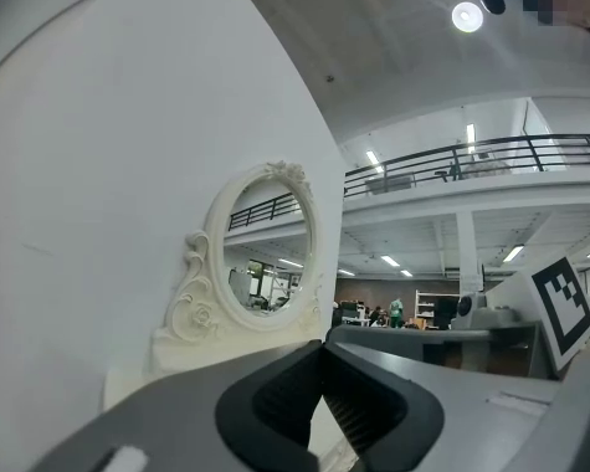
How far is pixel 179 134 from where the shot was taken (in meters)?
0.543

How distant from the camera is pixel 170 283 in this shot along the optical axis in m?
0.491

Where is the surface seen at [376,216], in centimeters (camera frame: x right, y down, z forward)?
(146.1, -36.7, 316.2)

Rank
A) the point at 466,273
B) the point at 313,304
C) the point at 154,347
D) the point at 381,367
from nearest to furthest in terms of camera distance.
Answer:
the point at 381,367
the point at 154,347
the point at 313,304
the point at 466,273

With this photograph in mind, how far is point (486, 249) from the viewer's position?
305.5cm

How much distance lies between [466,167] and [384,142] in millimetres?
2676

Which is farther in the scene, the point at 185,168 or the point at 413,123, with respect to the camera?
the point at 413,123

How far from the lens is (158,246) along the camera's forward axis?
0.482m

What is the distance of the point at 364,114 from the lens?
4.290 metres

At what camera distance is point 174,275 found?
1.654 feet

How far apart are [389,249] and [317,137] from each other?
410.9 centimetres

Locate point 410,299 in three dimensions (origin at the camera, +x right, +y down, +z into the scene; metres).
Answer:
(4.158, 2.293, 5.746)

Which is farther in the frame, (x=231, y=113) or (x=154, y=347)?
(x=231, y=113)

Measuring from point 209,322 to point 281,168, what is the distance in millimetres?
636

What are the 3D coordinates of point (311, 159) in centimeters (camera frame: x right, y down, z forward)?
(8.6, -44.4, 105.4)

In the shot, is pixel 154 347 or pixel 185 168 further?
pixel 185 168

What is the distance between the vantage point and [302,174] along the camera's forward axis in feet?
2.825

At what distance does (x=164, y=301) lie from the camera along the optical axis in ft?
1.540

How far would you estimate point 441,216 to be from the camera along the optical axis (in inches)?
94.86

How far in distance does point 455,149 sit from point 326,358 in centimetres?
416.2

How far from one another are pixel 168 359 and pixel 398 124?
19.222 ft

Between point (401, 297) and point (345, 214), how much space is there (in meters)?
4.517

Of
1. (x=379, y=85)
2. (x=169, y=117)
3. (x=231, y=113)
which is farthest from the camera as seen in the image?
(x=379, y=85)
